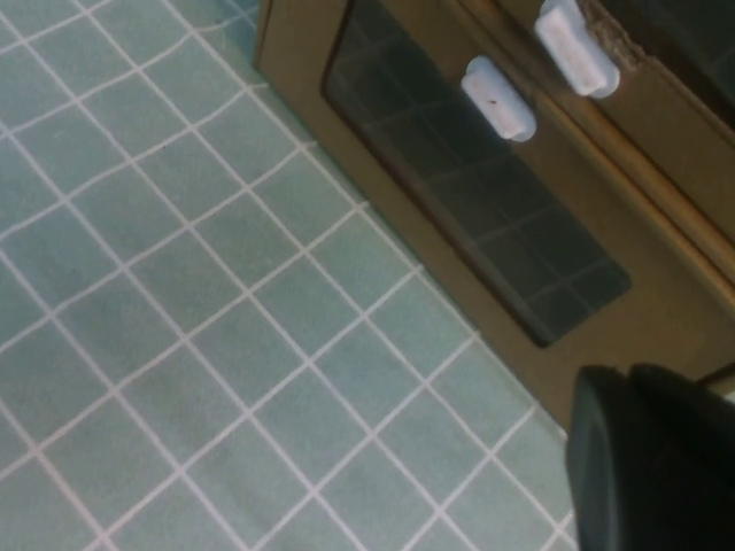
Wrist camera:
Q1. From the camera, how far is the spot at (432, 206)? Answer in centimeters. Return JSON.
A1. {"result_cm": 35.6}

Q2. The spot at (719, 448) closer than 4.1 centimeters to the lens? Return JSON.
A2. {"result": false}

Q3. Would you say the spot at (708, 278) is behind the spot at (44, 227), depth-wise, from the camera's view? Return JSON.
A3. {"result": false}

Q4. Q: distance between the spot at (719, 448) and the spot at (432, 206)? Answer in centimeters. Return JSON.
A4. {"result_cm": 27.5}

